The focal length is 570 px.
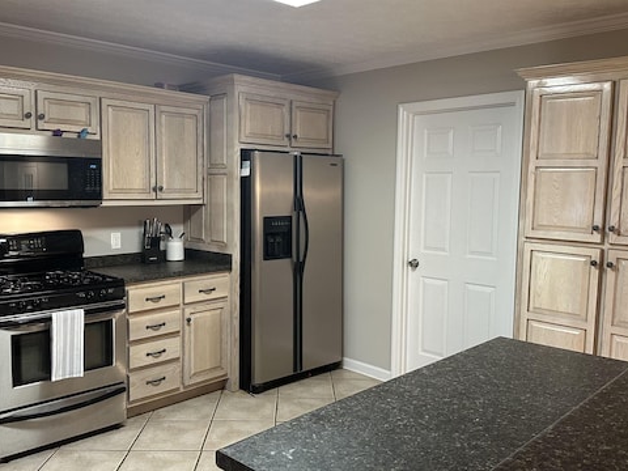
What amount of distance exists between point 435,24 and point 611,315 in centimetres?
180

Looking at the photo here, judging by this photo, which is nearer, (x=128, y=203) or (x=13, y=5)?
(x=13, y=5)

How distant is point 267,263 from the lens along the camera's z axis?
3935 millimetres

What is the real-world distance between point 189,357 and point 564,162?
252 cm

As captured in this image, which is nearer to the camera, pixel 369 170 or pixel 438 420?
pixel 438 420

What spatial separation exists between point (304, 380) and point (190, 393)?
888 millimetres

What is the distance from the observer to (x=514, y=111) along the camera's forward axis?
11.9ft

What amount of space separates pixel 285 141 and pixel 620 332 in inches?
95.2

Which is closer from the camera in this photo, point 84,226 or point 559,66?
point 559,66

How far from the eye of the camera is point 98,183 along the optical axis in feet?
11.2

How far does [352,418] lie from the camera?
139 cm

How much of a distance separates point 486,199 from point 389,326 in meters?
1.20

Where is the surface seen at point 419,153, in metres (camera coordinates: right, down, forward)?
(0.75, -0.58, 4.12)

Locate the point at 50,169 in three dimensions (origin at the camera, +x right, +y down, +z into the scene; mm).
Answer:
(-1519, -381, 3231)

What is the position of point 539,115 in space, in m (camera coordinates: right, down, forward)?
(1.17, -0.62, 3.01)

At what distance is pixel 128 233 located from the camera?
13.1 ft

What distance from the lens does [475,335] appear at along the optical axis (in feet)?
13.0

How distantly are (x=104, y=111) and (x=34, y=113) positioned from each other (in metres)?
0.42

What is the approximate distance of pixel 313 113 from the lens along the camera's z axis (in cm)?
432

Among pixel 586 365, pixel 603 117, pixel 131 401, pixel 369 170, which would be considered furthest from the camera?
pixel 369 170

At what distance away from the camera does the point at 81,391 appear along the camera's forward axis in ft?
10.3

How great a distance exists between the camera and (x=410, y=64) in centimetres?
405

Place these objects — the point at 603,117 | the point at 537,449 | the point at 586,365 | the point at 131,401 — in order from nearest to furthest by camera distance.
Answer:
the point at 537,449 → the point at 586,365 → the point at 603,117 → the point at 131,401
